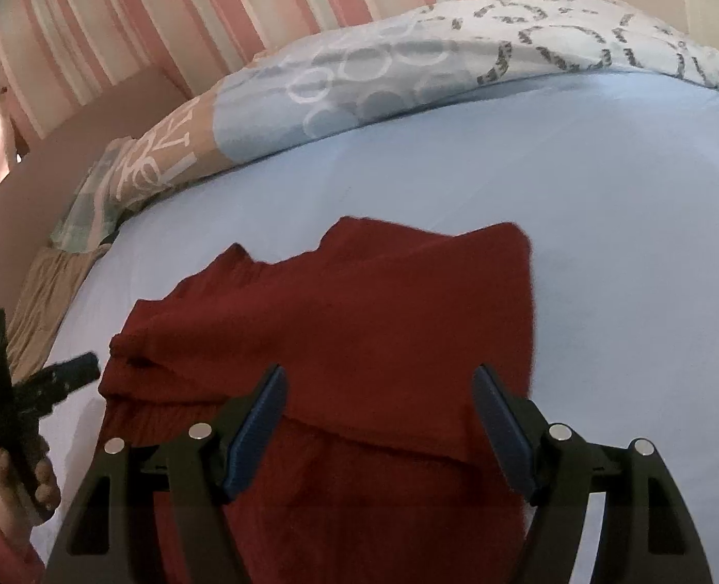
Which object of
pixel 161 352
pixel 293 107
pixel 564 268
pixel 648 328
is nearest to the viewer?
pixel 648 328

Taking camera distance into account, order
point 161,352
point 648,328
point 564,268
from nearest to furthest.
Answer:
point 648,328, point 564,268, point 161,352

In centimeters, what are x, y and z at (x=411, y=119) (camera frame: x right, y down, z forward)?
(7.8, -26.7, 44.0)

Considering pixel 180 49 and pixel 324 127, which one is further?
pixel 180 49

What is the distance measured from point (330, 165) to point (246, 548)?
0.45 metres

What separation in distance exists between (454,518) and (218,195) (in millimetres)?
601

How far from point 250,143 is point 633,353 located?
640 mm

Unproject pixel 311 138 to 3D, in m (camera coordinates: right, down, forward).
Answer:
(-0.088, -0.273, 0.520)

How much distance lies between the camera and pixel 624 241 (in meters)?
0.18

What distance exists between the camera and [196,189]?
0.64m

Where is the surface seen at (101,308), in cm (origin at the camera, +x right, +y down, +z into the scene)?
(-51.8, 3.4, 48.5)

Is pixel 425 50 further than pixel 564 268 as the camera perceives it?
Yes

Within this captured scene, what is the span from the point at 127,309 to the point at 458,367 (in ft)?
1.66

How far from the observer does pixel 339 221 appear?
302mm

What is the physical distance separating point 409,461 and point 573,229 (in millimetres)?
211

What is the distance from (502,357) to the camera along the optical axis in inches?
6.54

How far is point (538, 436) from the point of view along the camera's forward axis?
0.231ft

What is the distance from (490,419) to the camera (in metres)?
0.09

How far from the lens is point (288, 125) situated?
1.655ft

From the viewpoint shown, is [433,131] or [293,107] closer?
[433,131]

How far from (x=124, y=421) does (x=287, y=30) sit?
1543mm

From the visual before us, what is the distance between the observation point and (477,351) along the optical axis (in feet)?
0.57

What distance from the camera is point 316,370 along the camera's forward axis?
0.20 m
